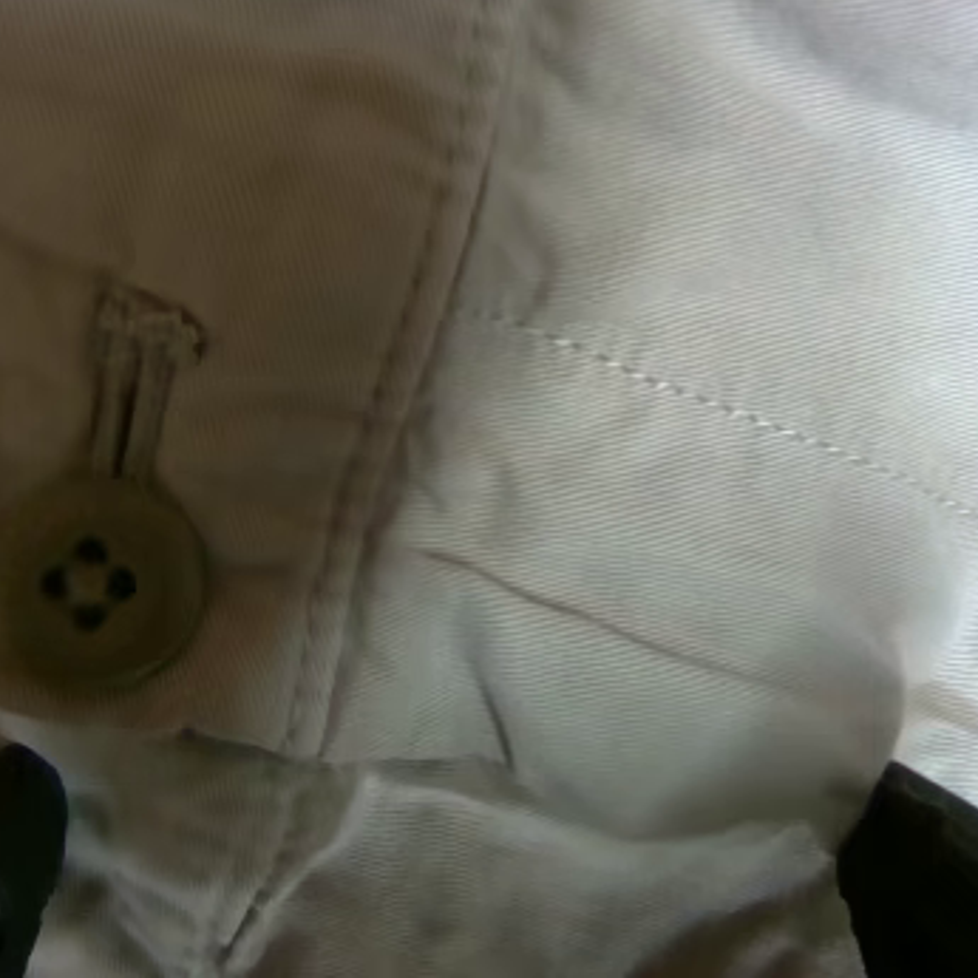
- fingertip move to the button at (92, 562) (L/R, U/D, F/B): Left 3.6 cm, up 2.3 cm and forward 0.9 cm.
